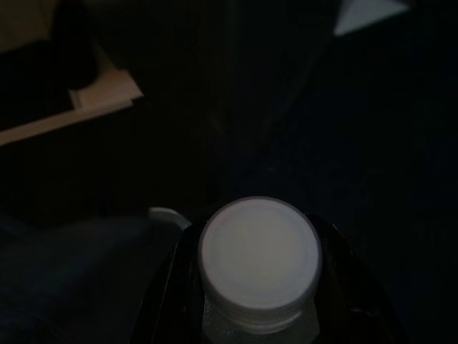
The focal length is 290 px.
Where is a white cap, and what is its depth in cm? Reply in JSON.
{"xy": [260, 249], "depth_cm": 7.4}
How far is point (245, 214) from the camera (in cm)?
8.0
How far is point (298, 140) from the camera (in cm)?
66.1
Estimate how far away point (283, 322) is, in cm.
6.9
